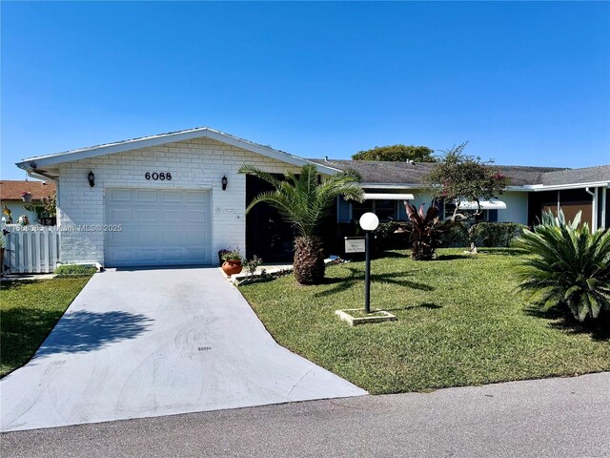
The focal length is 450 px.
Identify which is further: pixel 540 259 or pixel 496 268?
pixel 496 268

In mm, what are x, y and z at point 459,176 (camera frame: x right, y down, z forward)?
(4909, -1677, 14109)

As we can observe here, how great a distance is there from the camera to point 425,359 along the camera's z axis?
5605 mm

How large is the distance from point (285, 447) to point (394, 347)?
276 centimetres

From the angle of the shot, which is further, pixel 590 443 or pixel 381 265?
pixel 381 265

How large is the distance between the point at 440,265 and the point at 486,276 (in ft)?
4.96

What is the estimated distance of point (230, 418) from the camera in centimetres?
414

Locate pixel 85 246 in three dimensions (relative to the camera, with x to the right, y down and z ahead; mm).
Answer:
(-6034, 484, 12227)

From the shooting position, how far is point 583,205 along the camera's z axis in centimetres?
1858

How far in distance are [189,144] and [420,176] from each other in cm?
1062

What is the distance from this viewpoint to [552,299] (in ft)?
21.9

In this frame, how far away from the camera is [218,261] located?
519 inches

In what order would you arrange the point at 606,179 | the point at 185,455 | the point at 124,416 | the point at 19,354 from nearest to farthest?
the point at 185,455 → the point at 124,416 → the point at 19,354 → the point at 606,179

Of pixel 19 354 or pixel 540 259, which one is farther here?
pixel 540 259

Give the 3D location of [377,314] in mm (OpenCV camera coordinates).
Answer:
(1214, 1420, 7410)

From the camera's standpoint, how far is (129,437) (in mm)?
3750

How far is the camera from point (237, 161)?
1333cm

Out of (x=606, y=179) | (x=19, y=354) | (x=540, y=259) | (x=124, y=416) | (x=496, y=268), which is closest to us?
(x=124, y=416)

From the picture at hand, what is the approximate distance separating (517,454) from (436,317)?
3796 millimetres

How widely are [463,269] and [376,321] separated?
4309 millimetres

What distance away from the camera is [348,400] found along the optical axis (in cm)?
454

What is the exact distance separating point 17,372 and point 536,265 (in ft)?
24.4

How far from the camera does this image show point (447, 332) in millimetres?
6492
